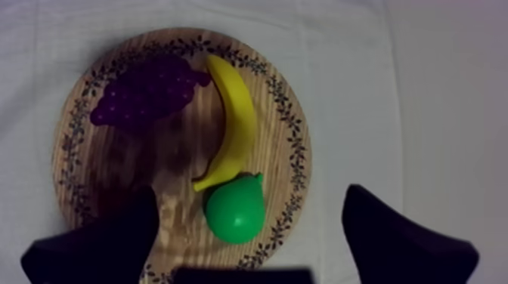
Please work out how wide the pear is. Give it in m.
~0.063 m.

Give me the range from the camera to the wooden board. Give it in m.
~0.252 m.

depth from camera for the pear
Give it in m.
~0.287 m.

